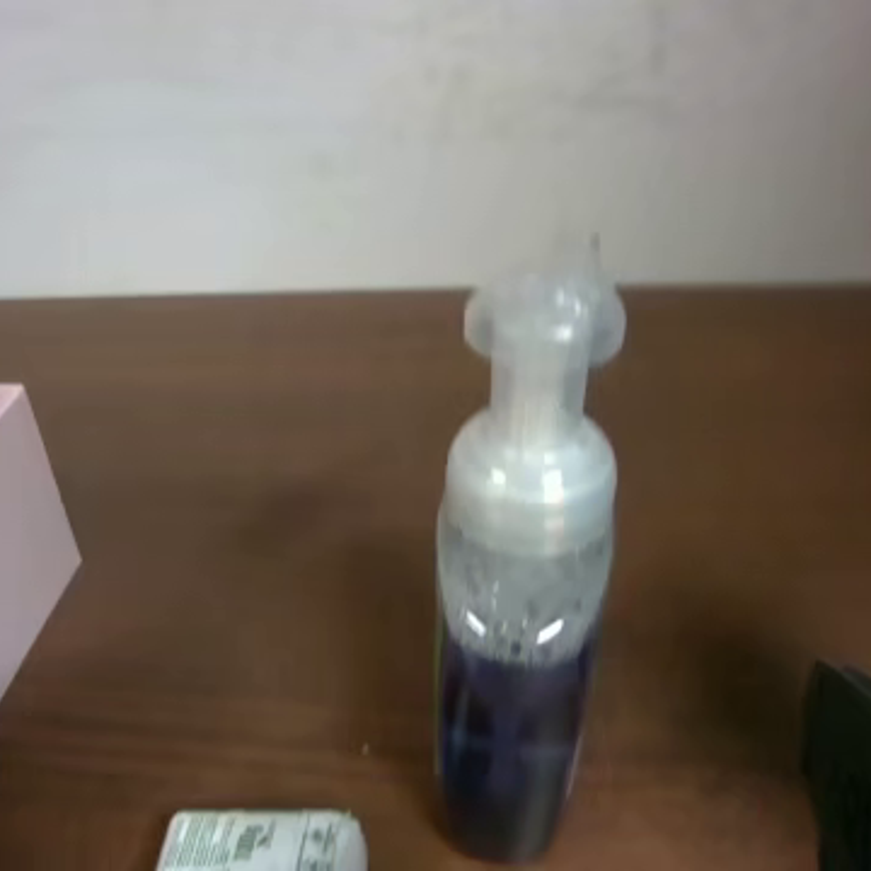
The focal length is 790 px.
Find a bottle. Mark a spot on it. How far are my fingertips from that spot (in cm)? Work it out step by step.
Where the fingertips would meet: at (361, 721), depth ≈ 9.5 cm
Bottle: at (528, 463), depth ≈ 17.9 cm
Forward = object depth - fingertip depth = 17.9 - 9.5 = 8.4 cm
Right of the fingertips ≈ 3.8 cm
Down from the fingertips ≈ -2.8 cm
Straight-line distance = √(forward² + right² + down²) = √(8.4² + 3.8² + (-2.8)²) = 9.6 cm
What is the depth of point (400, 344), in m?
0.536
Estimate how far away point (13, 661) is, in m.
0.301
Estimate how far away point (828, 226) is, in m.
0.567
